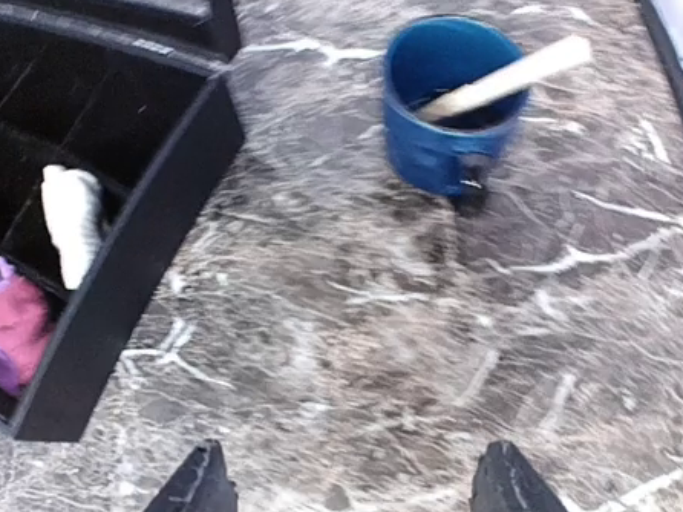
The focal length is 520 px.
closest to end effector among the blue mug seen at (421,147) and the magenta-pink sock seen at (8,324): blue mug
